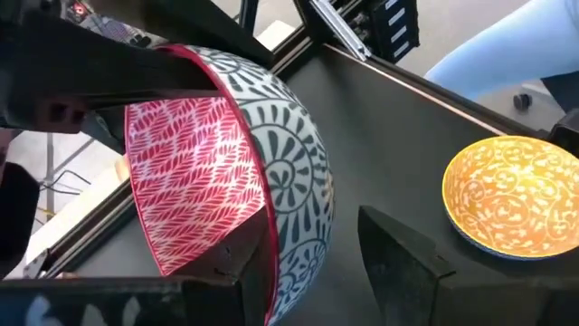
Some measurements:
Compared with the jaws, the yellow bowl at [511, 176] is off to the right.
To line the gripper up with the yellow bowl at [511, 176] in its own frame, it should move 0.22 meters to the right and 0.06 meters down.
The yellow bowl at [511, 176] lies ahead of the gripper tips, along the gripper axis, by 0.19 meters.
